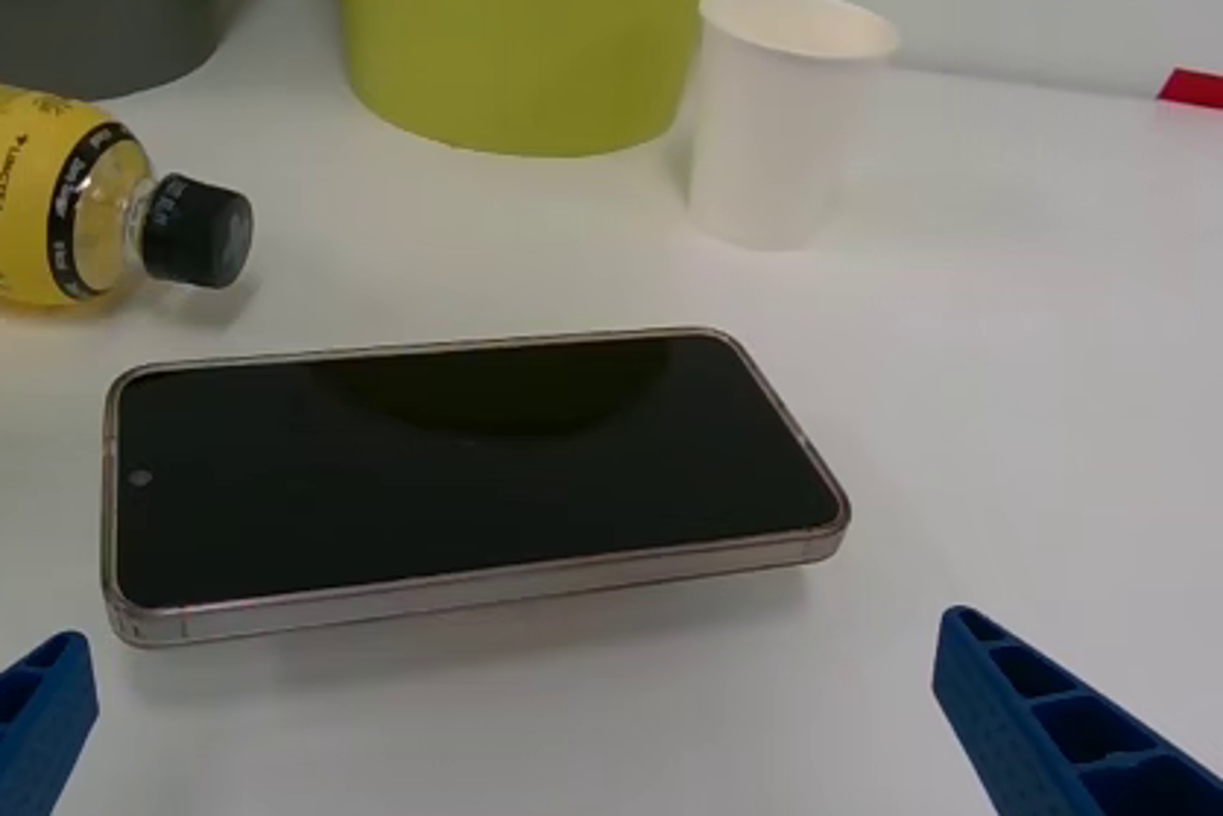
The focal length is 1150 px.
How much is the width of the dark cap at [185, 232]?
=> 3.0 centimetres
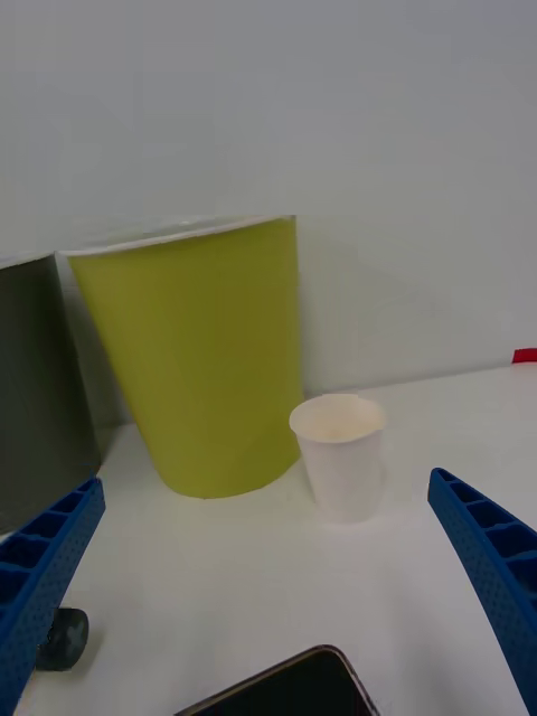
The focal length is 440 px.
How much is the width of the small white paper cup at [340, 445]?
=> 5.6 centimetres
